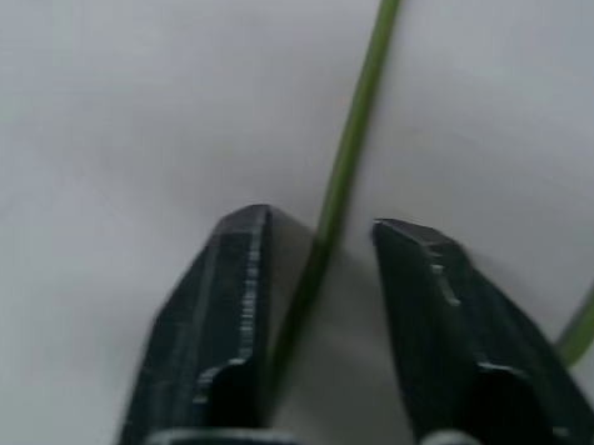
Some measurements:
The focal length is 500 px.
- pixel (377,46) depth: 109 millimeters
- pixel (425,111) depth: 106 millimeters
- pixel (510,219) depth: 102 millimeters
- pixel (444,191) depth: 104 millimeters
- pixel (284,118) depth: 108 millimeters
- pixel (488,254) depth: 103 millimeters
